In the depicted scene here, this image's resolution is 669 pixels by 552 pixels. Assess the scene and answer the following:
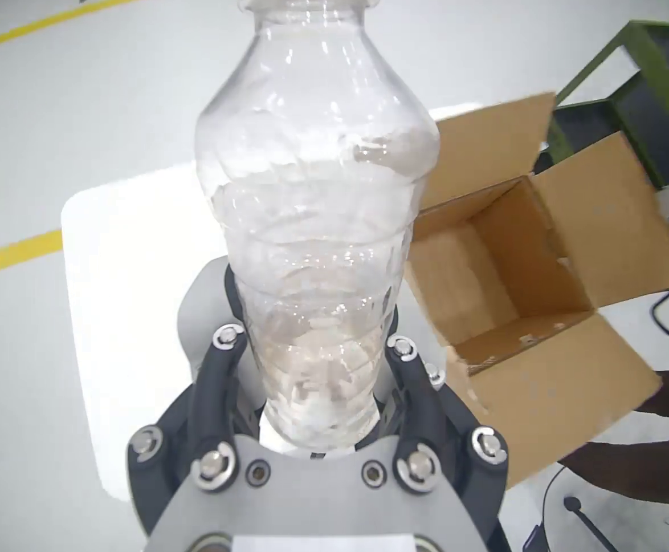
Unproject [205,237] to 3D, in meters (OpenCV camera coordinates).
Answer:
(-0.253, -0.076, 0.520)

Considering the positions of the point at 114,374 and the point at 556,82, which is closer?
the point at 114,374

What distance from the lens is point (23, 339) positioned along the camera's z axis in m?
0.941

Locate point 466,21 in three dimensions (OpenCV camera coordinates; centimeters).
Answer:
(82.4, -157.1, 163.8)

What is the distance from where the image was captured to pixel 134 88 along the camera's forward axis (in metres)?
1.261

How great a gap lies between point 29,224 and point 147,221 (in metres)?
1.116

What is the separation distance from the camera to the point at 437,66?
4.976ft

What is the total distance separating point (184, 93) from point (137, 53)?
40.0cm

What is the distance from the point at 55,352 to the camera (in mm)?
951

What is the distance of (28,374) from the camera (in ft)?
3.001

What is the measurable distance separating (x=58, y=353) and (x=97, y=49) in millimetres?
1575

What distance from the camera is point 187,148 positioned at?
122.6 cm

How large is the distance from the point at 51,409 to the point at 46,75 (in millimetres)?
1667

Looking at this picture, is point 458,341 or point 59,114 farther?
point 59,114

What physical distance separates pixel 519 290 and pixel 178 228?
26.59 inches

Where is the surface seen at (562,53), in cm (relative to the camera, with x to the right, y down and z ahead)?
(148.8, -144.3, 169.5)

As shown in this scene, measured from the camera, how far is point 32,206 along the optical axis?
1.061 m

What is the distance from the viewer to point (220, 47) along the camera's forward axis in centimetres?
138.0

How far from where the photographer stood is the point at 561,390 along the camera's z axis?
33.6 cm

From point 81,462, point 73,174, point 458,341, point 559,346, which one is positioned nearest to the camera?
point 559,346

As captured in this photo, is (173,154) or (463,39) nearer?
(173,154)

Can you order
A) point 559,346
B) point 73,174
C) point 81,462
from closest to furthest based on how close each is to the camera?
point 559,346 < point 81,462 < point 73,174

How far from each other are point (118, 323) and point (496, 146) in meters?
0.680
